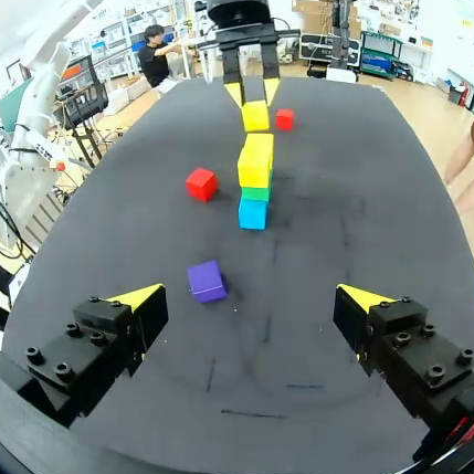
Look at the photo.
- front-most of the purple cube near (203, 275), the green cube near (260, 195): the purple cube
